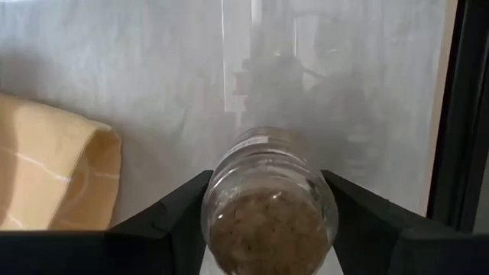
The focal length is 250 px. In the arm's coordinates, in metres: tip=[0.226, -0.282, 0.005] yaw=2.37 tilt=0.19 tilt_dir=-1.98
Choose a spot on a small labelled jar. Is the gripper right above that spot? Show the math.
Small labelled jar: pixel (269, 221)
Spot straight below the gripper: (269, 183)
Gap right in the picture ~ -0.001 m
Gap up in the picture ~ 0.005 m (measured in the arm's xy plane; from this camera angle, the point appears below the landing spot)
Picture right, in the arm's axes = (cos(yaw), sin(yaw)) = (cos(2.37), sin(2.37)) = (-0.717, 0.697)
Picture up, in the arm's axes = (-sin(yaw), cos(yaw)) = (-0.697, -0.717)
Move = gap right * picture right + gap up * picture up = -0.001 * (-0.717, 0.697) + 0.005 * (-0.697, -0.717) = (-0.003, -0.004) m
Target = tip + move = (0.226, -0.282) + (-0.003, -0.004) = (0.223, -0.286) m
Distance to move = sqrt((-0.003)**2 + (-0.004)**2) = 0.005 m
Lined up (within 0.02 m)? 0.005 < 0.02, so yes
